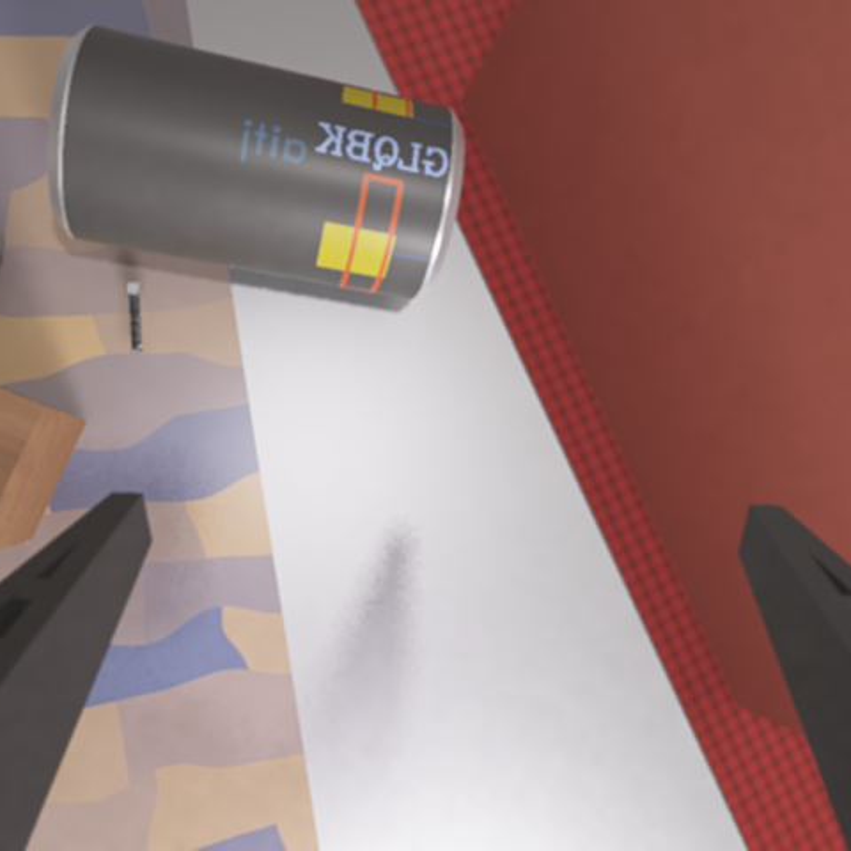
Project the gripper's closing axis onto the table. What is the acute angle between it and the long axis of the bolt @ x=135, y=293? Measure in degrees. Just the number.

85

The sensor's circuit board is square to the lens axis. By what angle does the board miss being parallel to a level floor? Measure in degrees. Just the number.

13

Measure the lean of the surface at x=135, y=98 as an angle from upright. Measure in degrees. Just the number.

86

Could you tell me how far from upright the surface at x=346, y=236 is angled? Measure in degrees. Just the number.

44

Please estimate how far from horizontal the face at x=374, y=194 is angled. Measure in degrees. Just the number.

20

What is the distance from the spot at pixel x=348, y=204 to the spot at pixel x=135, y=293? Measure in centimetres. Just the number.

9

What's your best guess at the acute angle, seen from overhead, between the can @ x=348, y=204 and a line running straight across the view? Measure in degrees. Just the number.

7

